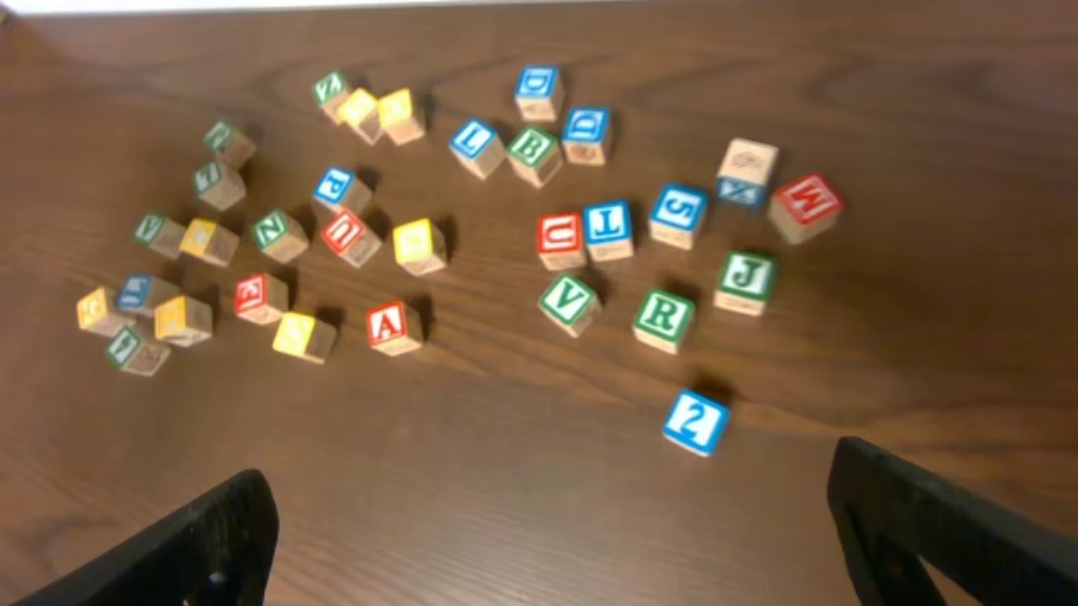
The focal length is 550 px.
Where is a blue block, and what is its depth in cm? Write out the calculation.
Pixel: (608, 221)
Endpoints: (585, 224), (631, 220)
Size in pixels = sqrt((631 - 585)^2 + (224 - 220)^2) = 46 px
True size ≈ 3.1 cm
Depth = focal length * true size / size in pixels = 550 * 3.1 / 46 = 37.1 cm
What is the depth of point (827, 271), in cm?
36.0
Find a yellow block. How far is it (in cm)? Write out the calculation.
Pixel: (297, 325)
Endpoints: (287, 352), (300, 314)
Size in pixels = sqrt((300 - 287)^2 + (352 - 314)^2) = 40 px
True size ≈ 3.1 cm
Depth = focal length * true size / size in pixels = 550 * 3.1 / 40 = 42.6 cm
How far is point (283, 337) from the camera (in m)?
0.42
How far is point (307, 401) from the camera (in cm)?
43.2
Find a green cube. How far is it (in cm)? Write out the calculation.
Pixel: (747, 278)
Endpoints: (739, 312), (751, 252)
Size in pixels = sqrt((751 - 739)^2 + (312 - 252)^2) = 61 px
True size ≈ 3.9 cm
Depth = focal length * true size / size in pixels = 550 * 3.9 / 61 = 35.2 cm
